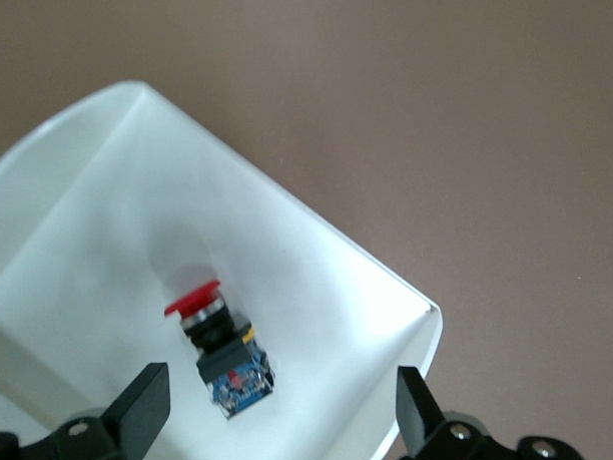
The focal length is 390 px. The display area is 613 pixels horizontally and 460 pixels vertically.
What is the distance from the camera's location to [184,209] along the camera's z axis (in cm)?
26.6

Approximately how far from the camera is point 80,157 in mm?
262

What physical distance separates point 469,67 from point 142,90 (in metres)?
0.327

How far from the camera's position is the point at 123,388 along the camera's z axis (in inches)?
10.43

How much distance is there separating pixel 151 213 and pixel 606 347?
45.9 centimetres

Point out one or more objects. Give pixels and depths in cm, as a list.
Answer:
- button [214,344]: 23.7 cm
- drawer floor [320,292]: 26.4 cm

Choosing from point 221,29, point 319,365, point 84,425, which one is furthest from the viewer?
point 221,29

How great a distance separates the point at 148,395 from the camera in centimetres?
13.1

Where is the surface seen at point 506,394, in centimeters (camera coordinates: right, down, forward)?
(20.9, 17.2, 39.8)

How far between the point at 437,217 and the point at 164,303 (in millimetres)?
280

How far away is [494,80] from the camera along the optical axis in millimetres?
407

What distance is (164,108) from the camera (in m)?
0.268

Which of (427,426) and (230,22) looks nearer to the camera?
(427,426)

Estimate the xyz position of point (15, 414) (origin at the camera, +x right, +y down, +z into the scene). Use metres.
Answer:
(-0.194, 0.123, 0.258)

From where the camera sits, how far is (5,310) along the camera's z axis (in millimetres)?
264

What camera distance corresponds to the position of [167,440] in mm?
263

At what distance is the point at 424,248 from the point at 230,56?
28.4cm

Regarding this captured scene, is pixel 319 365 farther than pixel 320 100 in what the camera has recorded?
No
